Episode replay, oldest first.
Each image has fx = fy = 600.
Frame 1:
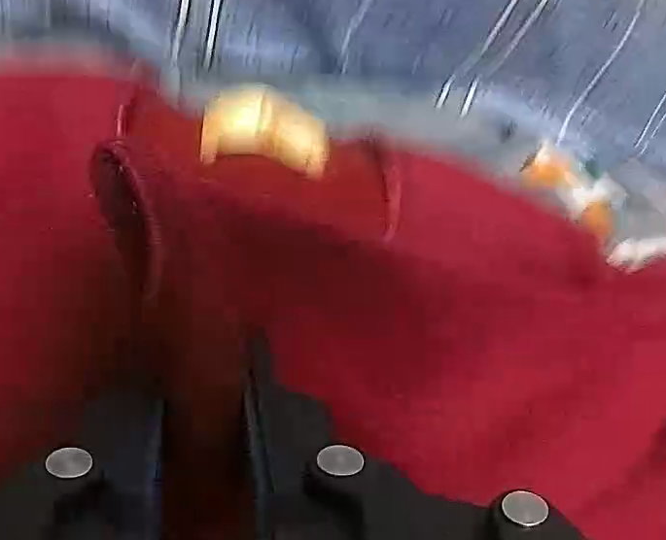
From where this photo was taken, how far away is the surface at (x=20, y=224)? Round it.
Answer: The surface at (x=20, y=224) lies at roughly 0.15 meters from the camera.
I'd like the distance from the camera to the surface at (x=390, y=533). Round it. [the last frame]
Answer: Measured from the camera, the surface at (x=390, y=533) is 0.07 meters away.
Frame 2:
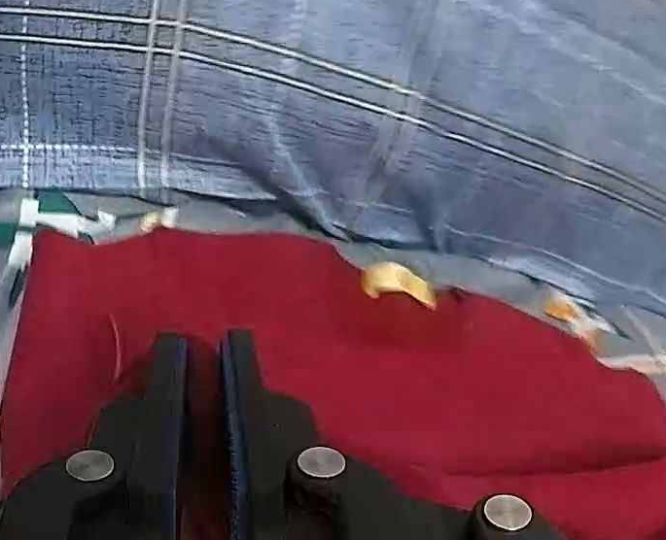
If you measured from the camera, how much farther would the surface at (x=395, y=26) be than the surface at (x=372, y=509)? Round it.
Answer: Along the optical axis, the surface at (x=395, y=26) lies beyond the surface at (x=372, y=509) by 0.28 meters.
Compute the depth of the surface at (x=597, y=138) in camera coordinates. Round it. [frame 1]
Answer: The distance between the lens and the surface at (x=597, y=138) is 0.36 meters.
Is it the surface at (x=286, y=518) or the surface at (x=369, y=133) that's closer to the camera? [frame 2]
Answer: The surface at (x=286, y=518) and the surface at (x=369, y=133) differ in depth, and the closer of them is the surface at (x=286, y=518).
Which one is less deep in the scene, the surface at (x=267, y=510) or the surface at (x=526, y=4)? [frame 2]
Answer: Checking the surface at (x=267, y=510) against the surface at (x=526, y=4), the one with less depth is the surface at (x=267, y=510).
